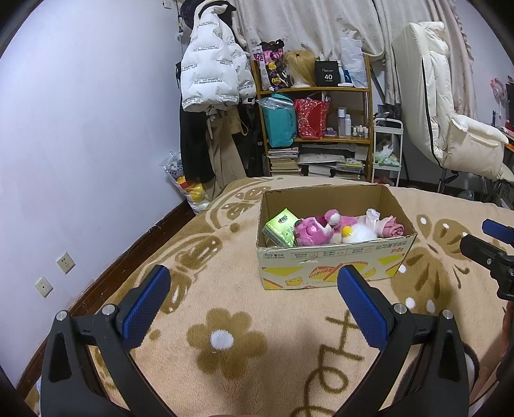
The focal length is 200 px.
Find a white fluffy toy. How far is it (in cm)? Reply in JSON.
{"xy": [356, 233], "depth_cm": 26.1}
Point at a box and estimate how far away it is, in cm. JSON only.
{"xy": [311, 267], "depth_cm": 26.6}
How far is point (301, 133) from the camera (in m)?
1.138
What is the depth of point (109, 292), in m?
0.852
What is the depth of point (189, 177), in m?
1.188
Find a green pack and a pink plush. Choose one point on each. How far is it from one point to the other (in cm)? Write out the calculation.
Green pack: at (279, 229), depth ≈ 29.3 cm
Pink plush: at (309, 232), depth ≈ 25.0 cm
Difference in the image plane ≈ 3.5 cm
Depth difference = 29.3 − 25.0 = 4.3 cm
Distance = √(difference in the image plane² + depth difference²) = √(3.5² + 4.3²) = 5.5 cm
